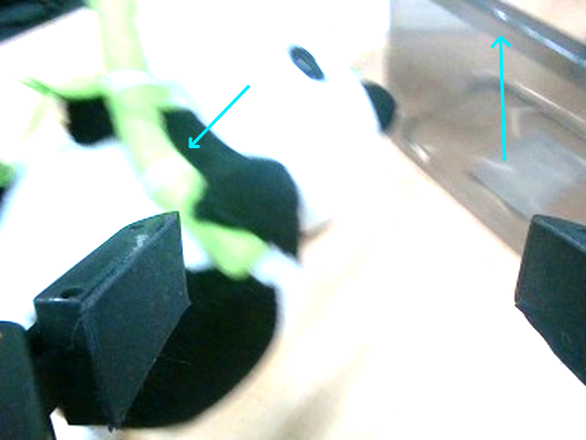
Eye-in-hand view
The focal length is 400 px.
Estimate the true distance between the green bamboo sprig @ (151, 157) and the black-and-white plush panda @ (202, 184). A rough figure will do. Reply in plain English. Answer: Around 2 cm.
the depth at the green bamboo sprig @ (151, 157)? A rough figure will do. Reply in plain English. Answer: Looks like 15 cm.
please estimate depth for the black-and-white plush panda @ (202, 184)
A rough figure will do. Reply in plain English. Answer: Looks like 15 cm.
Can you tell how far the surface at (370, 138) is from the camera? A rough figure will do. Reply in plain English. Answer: Roughly 21 cm.
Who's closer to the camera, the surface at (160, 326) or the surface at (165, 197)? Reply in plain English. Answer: Should be the surface at (160, 326).
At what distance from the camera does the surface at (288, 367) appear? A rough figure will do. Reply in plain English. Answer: The surface at (288, 367) sits about 20 cm away.
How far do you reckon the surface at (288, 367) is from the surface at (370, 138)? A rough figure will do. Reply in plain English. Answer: I get 13 cm.
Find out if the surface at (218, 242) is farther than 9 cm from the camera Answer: Yes.
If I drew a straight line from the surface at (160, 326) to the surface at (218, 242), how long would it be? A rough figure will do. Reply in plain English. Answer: About 6 cm.
